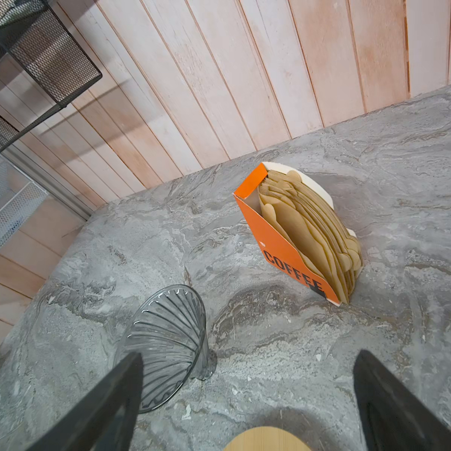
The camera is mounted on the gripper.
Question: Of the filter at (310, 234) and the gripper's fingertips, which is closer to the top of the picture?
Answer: The filter at (310, 234).

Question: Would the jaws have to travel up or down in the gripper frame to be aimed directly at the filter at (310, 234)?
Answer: Down.

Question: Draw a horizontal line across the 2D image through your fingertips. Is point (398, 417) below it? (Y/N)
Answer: Y.

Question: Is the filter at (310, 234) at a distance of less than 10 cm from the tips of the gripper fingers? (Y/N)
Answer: N.

